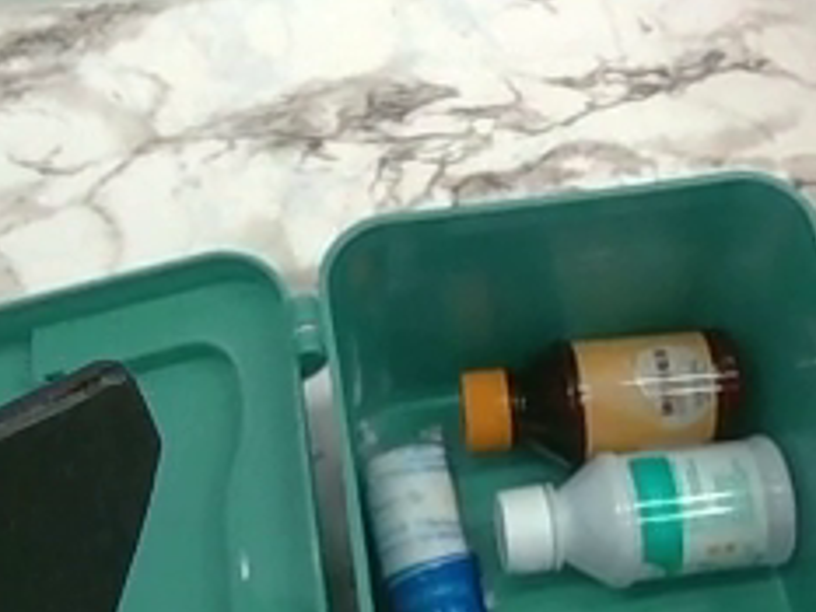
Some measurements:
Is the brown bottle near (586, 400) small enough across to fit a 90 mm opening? yes
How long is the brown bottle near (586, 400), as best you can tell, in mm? Best guess, 99 mm.
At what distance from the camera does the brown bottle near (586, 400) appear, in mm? Close to 477 mm.
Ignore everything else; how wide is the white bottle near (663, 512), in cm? I'd estimate 4.2 cm.
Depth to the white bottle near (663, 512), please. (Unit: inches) Maybe 18.0 in.
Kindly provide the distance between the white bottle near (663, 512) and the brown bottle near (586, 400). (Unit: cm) Estimated: 4.8 cm.
